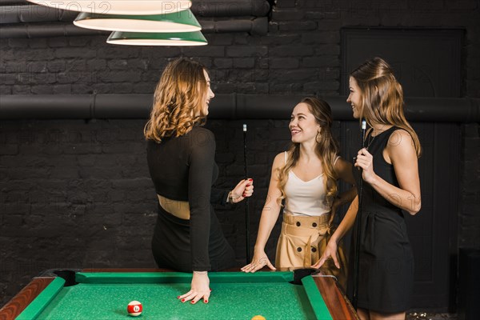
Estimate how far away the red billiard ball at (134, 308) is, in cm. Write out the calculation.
Opposite edges: (126, 308), (142, 308)
Physical span ≈ 6.1 cm
Apparent span = 142 - 126 = 16 px
Focal length ≈ 660 px
Depth = focal length × physical span / apparent span = 660 × 6.1 / 16 = 251.6 cm
